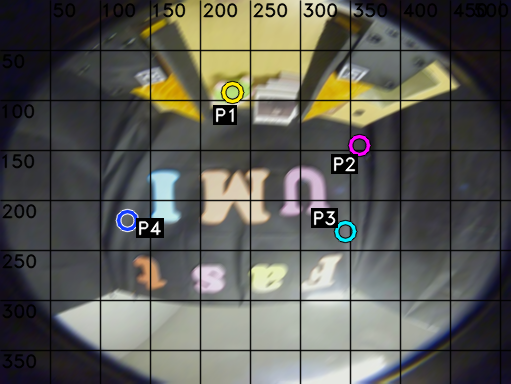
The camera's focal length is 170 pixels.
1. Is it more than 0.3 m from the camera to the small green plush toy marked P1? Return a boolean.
True
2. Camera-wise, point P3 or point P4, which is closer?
It's point P4.
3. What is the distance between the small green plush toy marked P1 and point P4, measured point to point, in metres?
approx 0.928 m
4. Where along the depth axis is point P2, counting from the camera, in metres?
It's 0.969 m away.
